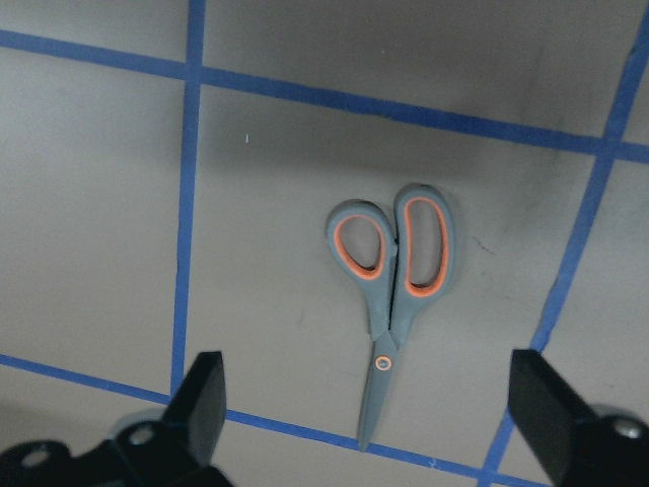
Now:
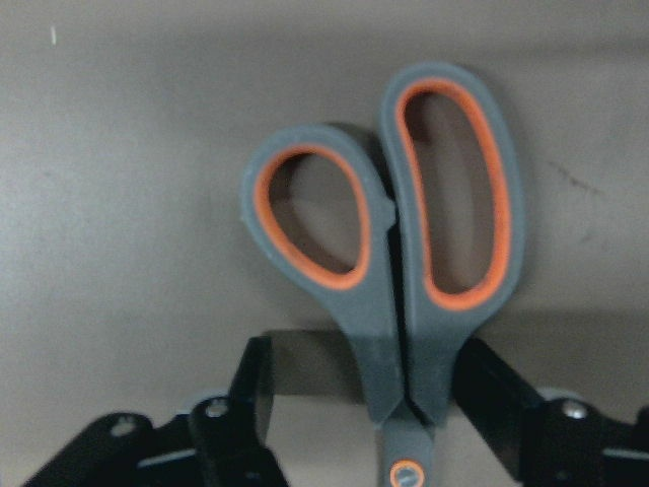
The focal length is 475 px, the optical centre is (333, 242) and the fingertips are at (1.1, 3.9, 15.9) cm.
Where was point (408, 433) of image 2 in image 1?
[387, 345]
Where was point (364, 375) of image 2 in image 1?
[371, 317]
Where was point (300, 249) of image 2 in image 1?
[352, 259]
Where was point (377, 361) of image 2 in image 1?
[378, 312]
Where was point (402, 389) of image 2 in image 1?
[387, 325]
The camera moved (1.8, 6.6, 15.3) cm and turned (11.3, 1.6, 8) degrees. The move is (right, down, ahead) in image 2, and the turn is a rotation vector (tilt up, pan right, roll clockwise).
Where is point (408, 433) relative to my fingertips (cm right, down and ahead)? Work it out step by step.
Same point in image 1: (387, 345)
Lens distortion: small
Corrected for the turn = (387, 345) rotated by (-11.3, -1.6, -8) degrees = (398, 440)
Disparity in x = 398 − 408 = -10 px
Pixels from centre = 398 − 333 = 65 px
Depth = (focal length × move right − pixels from centre × move ahead) / disparity = (475 × 1.8 − 65 × 15.3) / (-10) = (855 − 994.5) / (-10) = -139.5 / (-10) = 13.9 cm
Right of the camera = (x − centre x) × depth / focal length = (408 − 333) × 13.9 / 475 = 2.2 cm
Down from the camera = (y − centre y) × depth / focal length = (433 − 242) × 13.9 / 475 = 5.6 cm
Offset = (right, down, depth) − fingertips = (2.2, 5.6, 13.9) − (1.1, 3.9, 15.9) = (1.1, 1.7, -2.0) cm
Would the fingertips close on that exact spot? maybe
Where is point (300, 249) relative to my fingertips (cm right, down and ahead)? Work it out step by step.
Same point in image 1: (352, 259)
Lens distortion: small
Corrected for the turn = (352, 259) rotated by (-11.3, -1.6, -8) degrees = (348, 352)
Disparity in y = 352 − 249 = 103 px
Pixels from centre = 352 − 242 = 110 px
Depth = (focal length × move down − pixels from centre × move ahead) / disparity = (475 × 6.6 − 110 × 15.3) / 103 = (3135 − 1683) / 103 = 1452 / 103 = 14.1 cm
Right of the camera = (x − centre x) × depth / focal length = (300 − 333) × 14.1 / 475 = -1.0 cm
Down from the camera = (y − centre y) × depth / focal length = (249 − 242) × 14.1 / 475 = 0.2 cm
Offset = (right, down, depth) − fingertips = (-1.0, 0.2, 14.1) − (1.1, 3.9, 15.9) = (-2.1, -3.7, -1.8) cm
Would the fingertips close on that exact spot? no
